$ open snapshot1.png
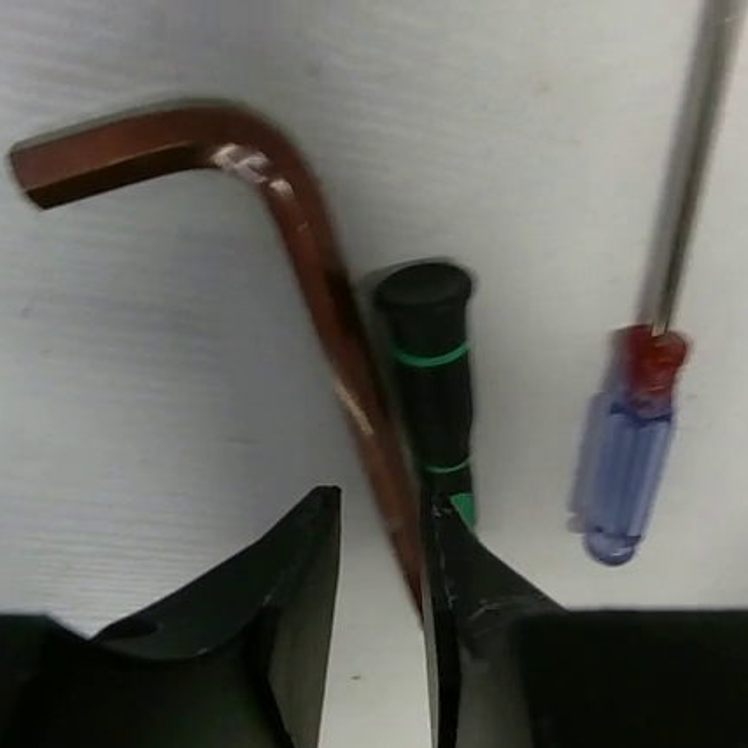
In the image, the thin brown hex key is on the left.
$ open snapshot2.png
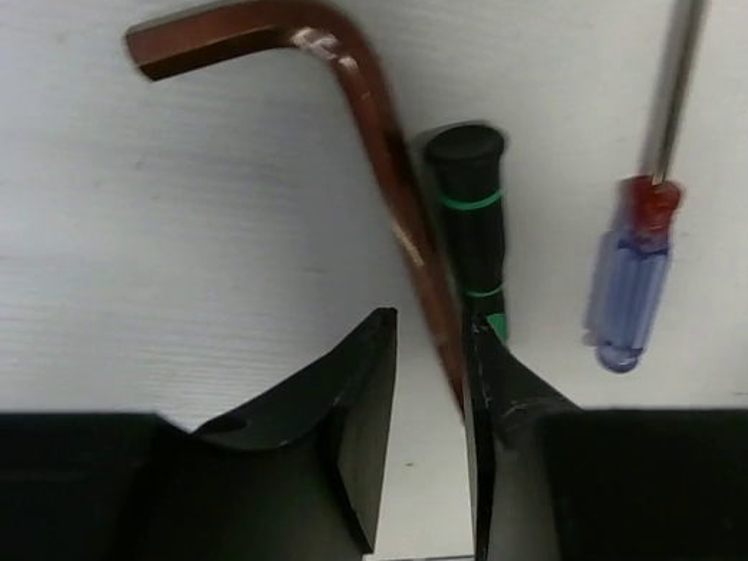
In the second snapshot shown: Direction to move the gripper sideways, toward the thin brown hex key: left.
